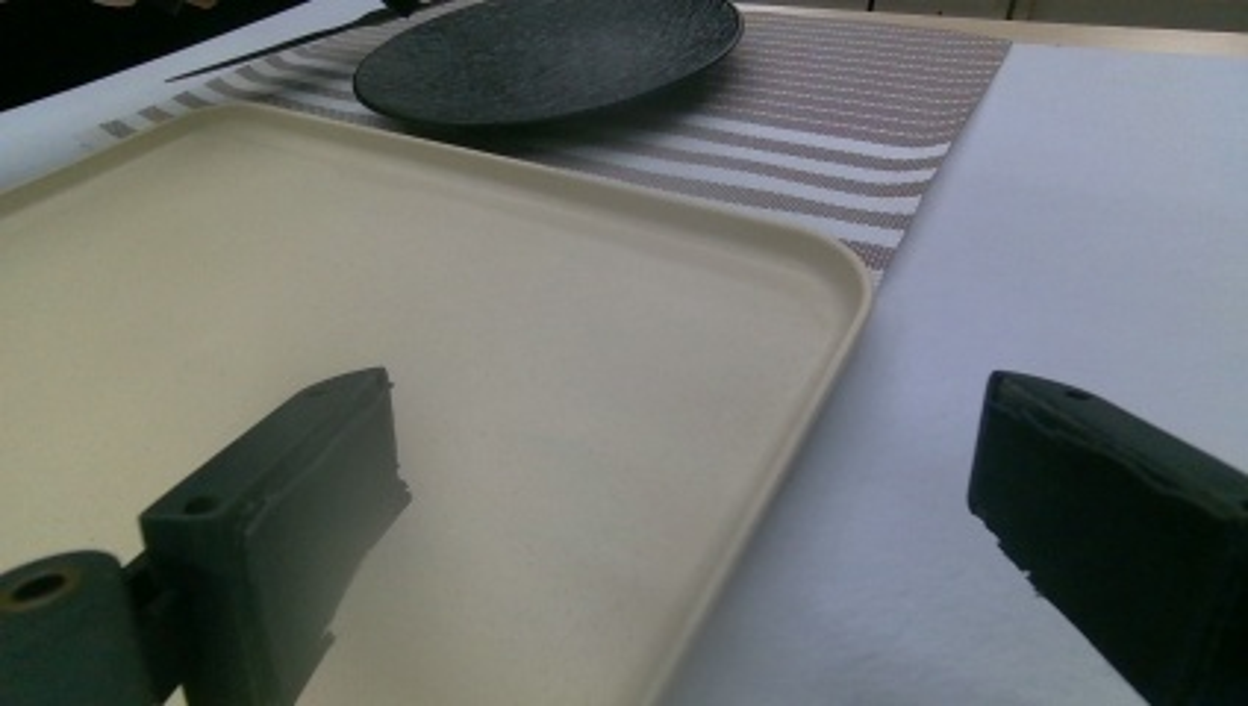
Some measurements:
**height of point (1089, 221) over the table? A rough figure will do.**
0 centimetres

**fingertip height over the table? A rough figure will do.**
5 centimetres

